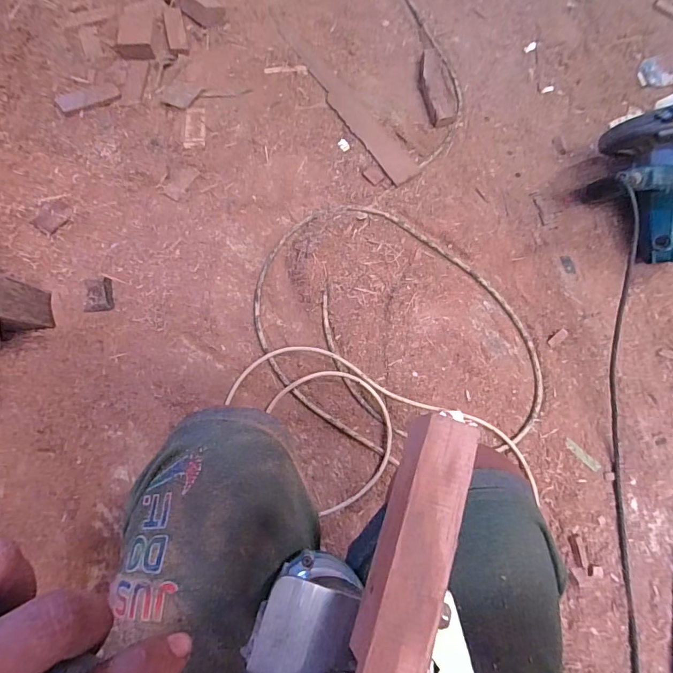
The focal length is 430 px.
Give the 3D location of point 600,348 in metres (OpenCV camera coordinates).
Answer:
(0.432, 0.020, 0.699)

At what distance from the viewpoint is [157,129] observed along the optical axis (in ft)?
2.716

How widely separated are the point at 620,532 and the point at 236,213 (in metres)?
0.804

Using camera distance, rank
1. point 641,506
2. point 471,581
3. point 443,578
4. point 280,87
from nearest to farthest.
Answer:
1. point 443,578
2. point 471,581
3. point 641,506
4. point 280,87

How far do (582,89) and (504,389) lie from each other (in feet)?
2.169

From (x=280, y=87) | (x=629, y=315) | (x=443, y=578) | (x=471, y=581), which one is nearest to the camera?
(x=443, y=578)

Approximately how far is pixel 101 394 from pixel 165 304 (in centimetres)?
17.4

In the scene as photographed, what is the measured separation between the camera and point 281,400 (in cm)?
66.6

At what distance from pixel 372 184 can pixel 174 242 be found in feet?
1.219

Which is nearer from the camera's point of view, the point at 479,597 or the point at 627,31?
the point at 479,597

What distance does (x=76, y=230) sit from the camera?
73.9 centimetres

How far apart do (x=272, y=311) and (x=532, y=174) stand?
545mm

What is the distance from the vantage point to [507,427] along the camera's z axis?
663 mm

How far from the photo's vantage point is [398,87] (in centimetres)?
86.8

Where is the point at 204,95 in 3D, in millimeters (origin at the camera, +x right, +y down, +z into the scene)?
(-266, -485, 860)

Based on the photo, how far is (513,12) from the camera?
36.64 inches

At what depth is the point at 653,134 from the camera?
24.84 inches

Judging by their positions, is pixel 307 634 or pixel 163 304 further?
pixel 163 304

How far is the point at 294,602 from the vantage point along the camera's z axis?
0.181 meters

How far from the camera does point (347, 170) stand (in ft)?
2.623

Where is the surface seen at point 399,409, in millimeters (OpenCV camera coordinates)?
(98, 113, 659)

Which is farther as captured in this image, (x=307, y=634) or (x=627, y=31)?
(x=627, y=31)

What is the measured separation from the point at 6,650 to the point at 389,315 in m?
0.630
